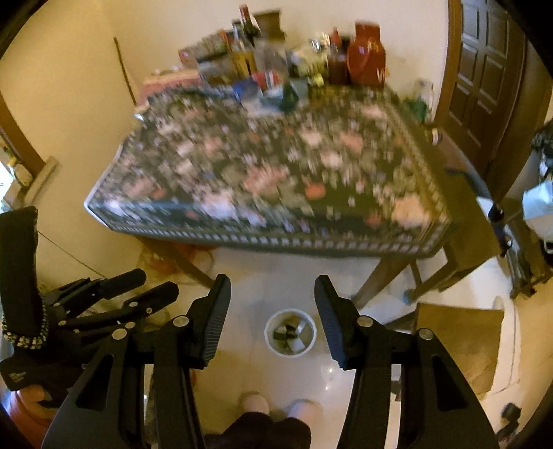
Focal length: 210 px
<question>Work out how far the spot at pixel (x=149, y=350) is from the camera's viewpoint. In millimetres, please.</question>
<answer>62</answer>
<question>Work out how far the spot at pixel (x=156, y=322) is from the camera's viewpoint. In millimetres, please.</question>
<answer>841</answer>
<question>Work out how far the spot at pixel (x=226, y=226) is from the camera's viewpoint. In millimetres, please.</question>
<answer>320</answer>
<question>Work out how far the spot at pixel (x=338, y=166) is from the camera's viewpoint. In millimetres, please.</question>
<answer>286</answer>
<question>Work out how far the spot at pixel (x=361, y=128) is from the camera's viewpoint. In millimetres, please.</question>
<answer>332</answer>
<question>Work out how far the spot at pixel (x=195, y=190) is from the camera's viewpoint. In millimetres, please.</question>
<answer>315</answer>
